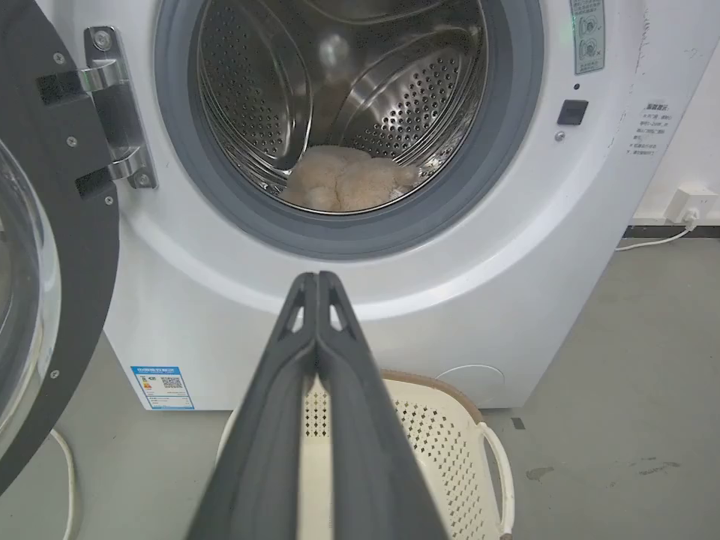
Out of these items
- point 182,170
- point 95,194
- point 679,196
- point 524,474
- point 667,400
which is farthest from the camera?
point 679,196

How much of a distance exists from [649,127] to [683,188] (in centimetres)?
91.5

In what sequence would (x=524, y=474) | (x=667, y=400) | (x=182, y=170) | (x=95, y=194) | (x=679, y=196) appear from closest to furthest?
1. (x=95, y=194)
2. (x=182, y=170)
3. (x=524, y=474)
4. (x=667, y=400)
5. (x=679, y=196)

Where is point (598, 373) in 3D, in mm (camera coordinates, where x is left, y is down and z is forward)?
(-444, 193, 715)

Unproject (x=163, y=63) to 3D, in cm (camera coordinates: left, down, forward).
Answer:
(16.5, -17.4, 28.7)

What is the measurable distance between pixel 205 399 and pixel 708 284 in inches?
46.38

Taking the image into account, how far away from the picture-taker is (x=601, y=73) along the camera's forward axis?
32.3 cm

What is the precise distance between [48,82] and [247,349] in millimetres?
354

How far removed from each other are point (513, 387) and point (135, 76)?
2.012ft

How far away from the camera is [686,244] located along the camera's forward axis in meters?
1.08

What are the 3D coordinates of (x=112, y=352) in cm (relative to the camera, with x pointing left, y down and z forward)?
(47.7, 15.9, 66.2)

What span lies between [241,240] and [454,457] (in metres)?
0.39

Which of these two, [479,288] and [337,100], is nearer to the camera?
[479,288]

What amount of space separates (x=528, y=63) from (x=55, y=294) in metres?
0.40

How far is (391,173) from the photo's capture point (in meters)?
0.54

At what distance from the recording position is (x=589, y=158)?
36.2cm

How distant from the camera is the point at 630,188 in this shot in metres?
0.37

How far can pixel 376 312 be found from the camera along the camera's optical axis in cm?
46.2

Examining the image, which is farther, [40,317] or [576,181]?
[576,181]

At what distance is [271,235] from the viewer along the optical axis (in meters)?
0.40

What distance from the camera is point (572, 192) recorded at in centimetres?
37.9

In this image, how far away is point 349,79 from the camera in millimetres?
648

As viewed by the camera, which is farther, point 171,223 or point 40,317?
point 171,223
